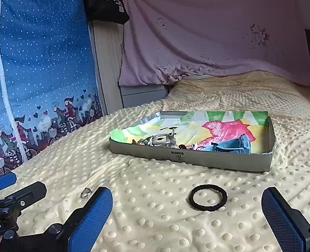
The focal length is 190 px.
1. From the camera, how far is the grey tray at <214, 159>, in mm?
I'd estimate 301 millimeters.
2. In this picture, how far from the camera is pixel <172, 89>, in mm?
Somewhere near 1420 millimeters.
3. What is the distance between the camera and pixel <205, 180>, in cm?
Close to 27.7 centimeters.
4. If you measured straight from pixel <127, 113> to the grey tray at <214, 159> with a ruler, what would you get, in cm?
Close to 51.0 centimeters.
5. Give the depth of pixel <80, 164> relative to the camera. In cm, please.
Somewhere near 40.0 centimeters.
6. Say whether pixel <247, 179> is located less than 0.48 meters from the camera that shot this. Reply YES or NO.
YES
